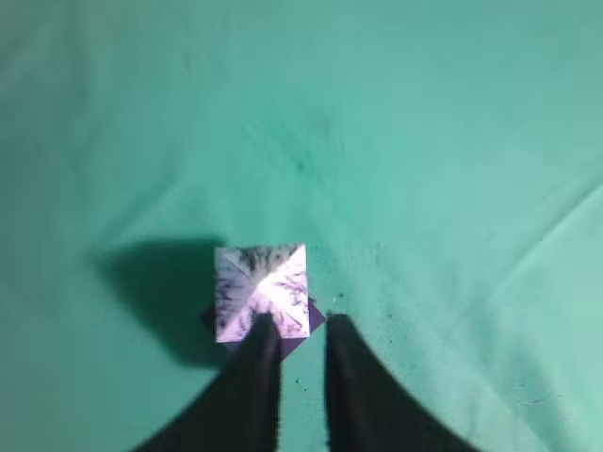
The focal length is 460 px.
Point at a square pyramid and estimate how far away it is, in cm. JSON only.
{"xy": [260, 280], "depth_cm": 29.8}
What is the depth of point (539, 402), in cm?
38.4
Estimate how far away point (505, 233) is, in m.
0.42
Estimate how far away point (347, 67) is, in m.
0.45
